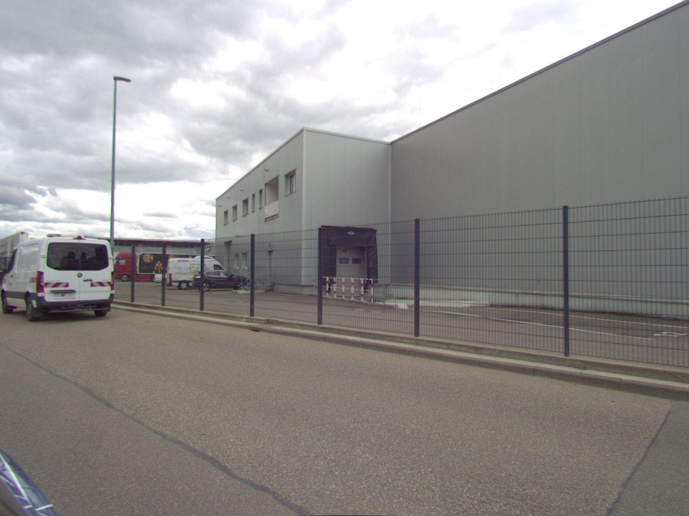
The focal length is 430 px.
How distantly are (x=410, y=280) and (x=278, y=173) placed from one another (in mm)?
11401

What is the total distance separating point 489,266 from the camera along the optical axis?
19905 millimetres

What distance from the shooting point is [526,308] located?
17.5 m

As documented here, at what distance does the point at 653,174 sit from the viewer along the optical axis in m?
13.6

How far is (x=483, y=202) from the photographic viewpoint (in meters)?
20.3

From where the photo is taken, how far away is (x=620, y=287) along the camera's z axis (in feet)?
47.7

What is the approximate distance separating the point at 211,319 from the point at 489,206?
45.3 feet

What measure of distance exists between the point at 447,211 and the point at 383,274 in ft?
21.3

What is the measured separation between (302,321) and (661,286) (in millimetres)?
11299

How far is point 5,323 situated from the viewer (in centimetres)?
1178

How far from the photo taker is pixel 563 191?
16.5 meters

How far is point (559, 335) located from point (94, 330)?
10868 millimetres

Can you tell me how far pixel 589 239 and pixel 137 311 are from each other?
52.7 ft

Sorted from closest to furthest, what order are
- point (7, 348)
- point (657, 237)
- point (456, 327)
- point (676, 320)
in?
point (7, 348)
point (456, 327)
point (676, 320)
point (657, 237)

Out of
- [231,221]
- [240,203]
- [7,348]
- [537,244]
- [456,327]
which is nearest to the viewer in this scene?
[7,348]

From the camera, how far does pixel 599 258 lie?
15173 millimetres

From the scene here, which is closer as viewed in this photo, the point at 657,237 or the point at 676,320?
the point at 676,320

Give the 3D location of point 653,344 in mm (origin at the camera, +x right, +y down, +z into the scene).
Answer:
(5827, 1587, 8017)

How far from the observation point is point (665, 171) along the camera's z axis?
13328 mm

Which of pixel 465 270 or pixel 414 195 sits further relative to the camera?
pixel 414 195

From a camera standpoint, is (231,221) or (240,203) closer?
(240,203)

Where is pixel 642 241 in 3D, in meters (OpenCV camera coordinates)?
(9.76, -0.53, 13.92)

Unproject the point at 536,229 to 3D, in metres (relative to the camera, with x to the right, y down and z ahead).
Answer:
(7.94, -1.14, 17.60)
